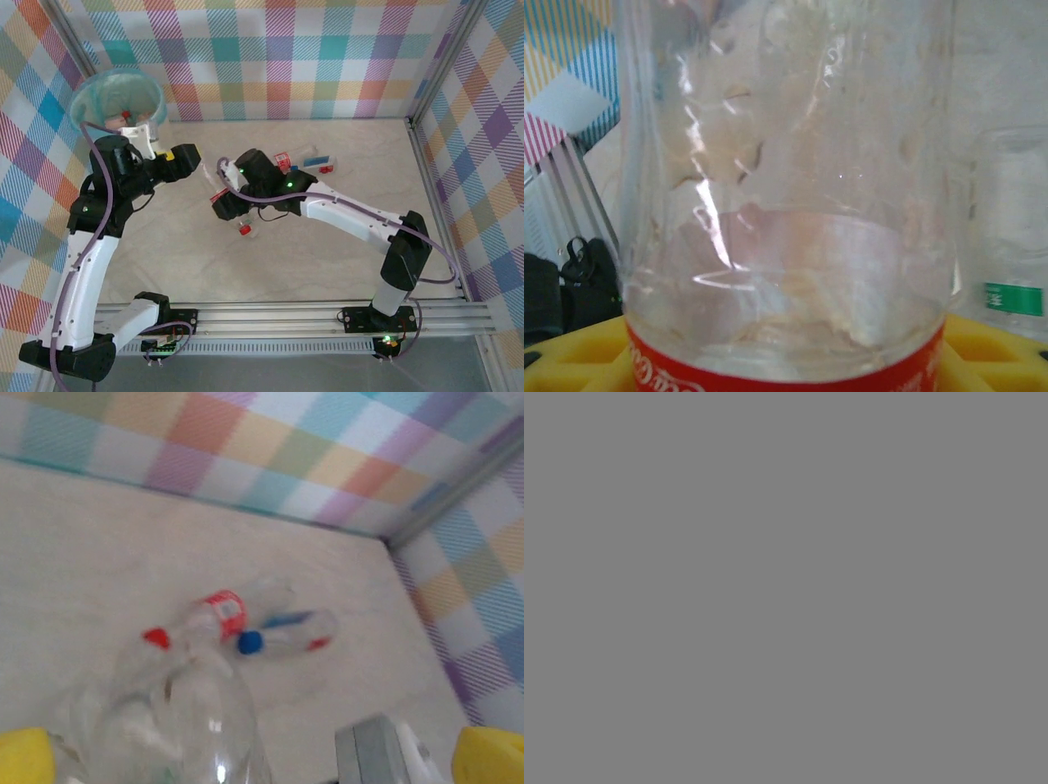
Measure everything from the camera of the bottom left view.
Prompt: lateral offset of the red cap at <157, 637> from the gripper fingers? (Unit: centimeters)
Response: Best guess: 10.0 centimeters left.

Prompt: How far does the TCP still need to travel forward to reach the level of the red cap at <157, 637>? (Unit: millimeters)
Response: 340 millimeters or so.

